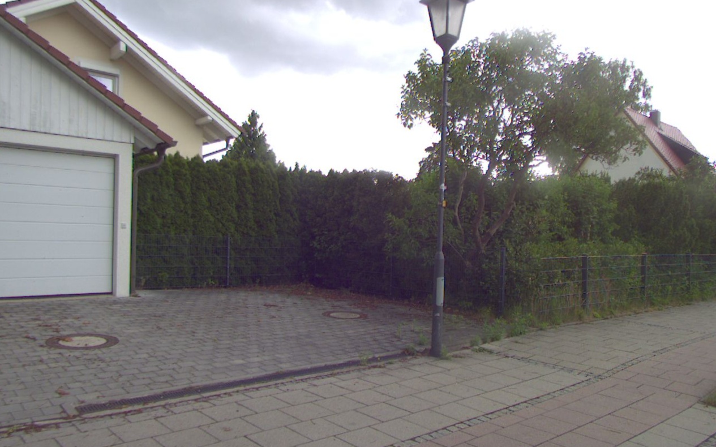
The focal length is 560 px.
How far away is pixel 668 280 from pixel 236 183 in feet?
31.4

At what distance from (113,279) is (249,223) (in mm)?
3763

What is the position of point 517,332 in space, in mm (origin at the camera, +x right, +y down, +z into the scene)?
(2234, 1480, 7986)

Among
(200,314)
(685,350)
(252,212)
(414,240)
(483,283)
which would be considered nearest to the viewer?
(685,350)

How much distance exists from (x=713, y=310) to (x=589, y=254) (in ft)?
8.77

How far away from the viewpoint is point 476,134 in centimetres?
784

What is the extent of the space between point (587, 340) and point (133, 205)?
24.0 ft

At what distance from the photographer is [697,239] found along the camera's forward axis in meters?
14.8

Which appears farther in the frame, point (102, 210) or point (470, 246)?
point (470, 246)

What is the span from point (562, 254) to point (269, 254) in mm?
6237

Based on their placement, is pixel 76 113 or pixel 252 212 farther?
pixel 252 212

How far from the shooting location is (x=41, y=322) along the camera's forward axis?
6882mm

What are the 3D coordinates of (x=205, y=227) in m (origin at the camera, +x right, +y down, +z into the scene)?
(-3.21, 0.07, 11.69)

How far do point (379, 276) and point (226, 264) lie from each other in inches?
130

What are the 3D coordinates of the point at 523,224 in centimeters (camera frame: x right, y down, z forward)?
(315, 3, 1093)

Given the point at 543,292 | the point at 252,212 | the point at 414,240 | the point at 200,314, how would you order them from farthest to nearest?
the point at 252,212
the point at 414,240
the point at 543,292
the point at 200,314

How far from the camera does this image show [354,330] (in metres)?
7.83

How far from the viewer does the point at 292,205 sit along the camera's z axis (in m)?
13.4

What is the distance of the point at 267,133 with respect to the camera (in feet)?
124

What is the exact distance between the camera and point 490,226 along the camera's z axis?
10.2 metres

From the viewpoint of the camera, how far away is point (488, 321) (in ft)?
28.8

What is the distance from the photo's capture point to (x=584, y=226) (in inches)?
513
